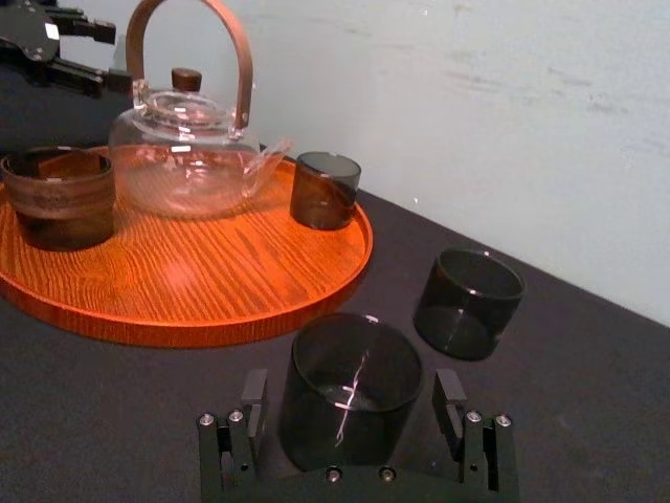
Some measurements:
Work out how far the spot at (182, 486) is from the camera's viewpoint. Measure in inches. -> 7.4 inches
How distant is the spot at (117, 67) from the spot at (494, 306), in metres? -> 0.852 metres
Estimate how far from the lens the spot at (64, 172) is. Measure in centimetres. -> 33.7 centimetres
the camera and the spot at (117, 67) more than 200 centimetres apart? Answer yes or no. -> No
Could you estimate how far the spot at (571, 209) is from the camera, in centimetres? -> 41.8 centimetres
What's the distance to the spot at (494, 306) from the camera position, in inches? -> 10.8 inches
